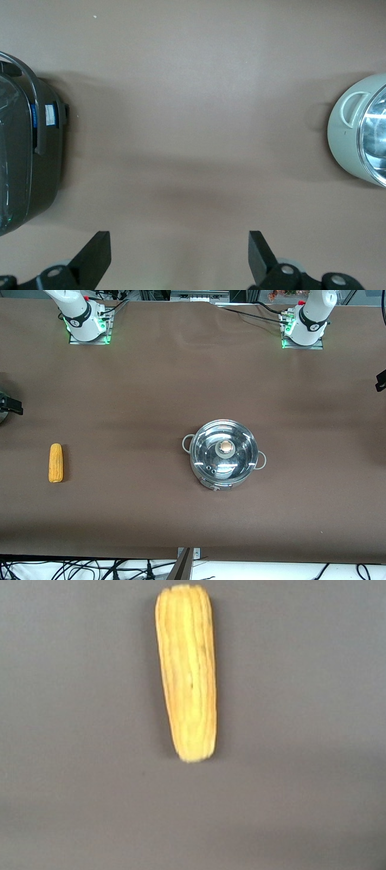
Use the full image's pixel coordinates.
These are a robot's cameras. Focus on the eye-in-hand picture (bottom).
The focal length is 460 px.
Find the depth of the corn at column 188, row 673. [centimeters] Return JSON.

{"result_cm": 40.5}

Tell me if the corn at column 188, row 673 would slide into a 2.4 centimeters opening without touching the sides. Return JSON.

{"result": false}

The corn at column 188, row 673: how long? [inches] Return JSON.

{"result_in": 6.2}

